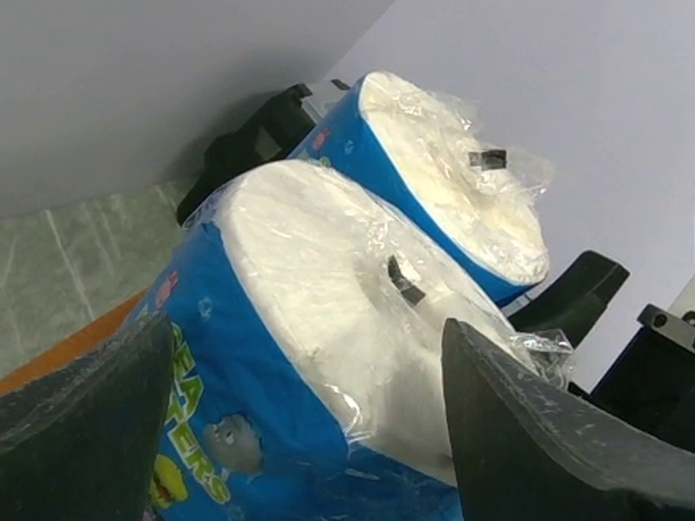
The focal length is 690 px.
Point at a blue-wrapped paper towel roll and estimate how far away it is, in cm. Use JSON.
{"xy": [393, 136], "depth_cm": 25.1}
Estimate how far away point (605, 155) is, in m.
0.77
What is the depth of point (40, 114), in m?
0.53
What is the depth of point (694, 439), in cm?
22.4
